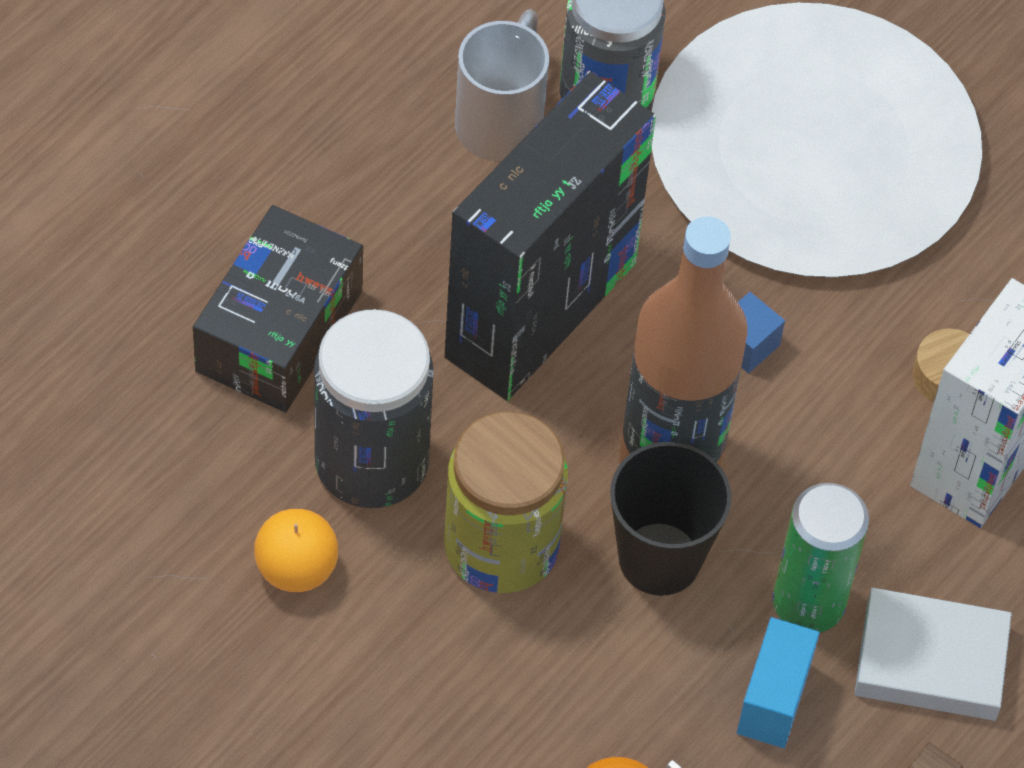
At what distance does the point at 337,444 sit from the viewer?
8.215ft

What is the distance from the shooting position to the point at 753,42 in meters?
2.792

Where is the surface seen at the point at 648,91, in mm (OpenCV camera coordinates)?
(105, -226, 2732)

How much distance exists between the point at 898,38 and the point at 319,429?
23.83 inches

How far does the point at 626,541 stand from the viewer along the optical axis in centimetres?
248.6

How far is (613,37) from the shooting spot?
2.653 metres

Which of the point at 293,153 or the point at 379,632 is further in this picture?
the point at 293,153

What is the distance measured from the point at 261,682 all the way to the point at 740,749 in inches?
13.42

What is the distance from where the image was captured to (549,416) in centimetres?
262.1

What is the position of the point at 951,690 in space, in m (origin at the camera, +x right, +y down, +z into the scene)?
(0.310, 0.216, 2.493)

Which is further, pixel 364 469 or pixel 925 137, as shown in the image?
pixel 925 137

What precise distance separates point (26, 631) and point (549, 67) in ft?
2.064

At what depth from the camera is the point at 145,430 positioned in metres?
2.599

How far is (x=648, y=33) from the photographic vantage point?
266.7cm

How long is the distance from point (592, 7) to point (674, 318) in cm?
34.9

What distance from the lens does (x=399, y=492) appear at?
8.392ft
